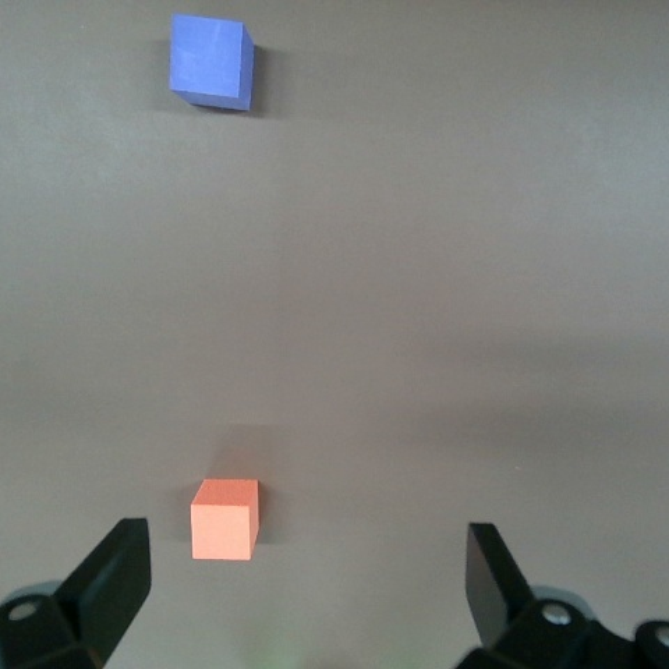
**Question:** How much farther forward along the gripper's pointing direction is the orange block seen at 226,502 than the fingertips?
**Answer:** approximately 38.3 cm

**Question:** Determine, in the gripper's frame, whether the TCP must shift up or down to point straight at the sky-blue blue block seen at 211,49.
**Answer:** up

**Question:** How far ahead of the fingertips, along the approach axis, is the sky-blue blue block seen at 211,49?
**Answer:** approximately 32.6 cm

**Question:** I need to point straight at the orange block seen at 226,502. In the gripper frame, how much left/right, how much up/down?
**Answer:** 11.4 cm to the left / 15.8 cm down

